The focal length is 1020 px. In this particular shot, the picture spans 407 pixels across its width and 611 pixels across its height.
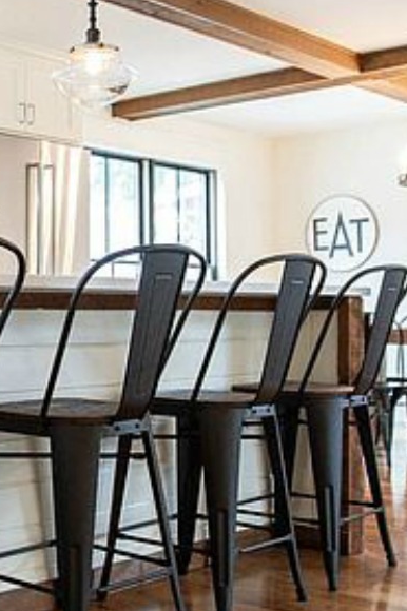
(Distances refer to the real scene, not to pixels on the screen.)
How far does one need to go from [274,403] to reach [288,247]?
6.04 m

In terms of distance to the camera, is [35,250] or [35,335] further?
[35,250]

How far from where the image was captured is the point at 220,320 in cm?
289

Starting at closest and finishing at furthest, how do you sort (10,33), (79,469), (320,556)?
(79,469), (320,556), (10,33)

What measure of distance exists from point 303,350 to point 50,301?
1180 millimetres

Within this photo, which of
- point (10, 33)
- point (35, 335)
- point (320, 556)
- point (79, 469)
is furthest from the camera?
point (10, 33)

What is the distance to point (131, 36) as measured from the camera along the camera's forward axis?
230 inches

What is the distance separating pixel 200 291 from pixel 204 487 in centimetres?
59

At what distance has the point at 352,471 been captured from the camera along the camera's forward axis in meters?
3.56

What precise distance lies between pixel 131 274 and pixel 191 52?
6.78 ft

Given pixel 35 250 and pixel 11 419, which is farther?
pixel 35 250

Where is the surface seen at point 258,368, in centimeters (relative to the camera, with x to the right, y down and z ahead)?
(20, 23, 371)

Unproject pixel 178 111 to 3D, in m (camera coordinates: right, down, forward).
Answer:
(-0.17, -1.37, 7.21)

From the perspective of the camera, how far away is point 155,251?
7.99 feet

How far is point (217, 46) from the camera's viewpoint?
6.06m

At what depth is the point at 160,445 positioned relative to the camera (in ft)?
11.0

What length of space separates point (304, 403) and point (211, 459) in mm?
515

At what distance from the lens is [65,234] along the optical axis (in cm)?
633

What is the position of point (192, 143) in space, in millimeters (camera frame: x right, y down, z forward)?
(-88, -1300, 8217)

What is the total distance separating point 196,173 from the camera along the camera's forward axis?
8442 mm

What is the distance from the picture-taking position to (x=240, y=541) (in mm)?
3578

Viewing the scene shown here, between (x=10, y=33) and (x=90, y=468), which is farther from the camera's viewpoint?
(x=10, y=33)

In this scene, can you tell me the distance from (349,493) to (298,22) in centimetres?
291
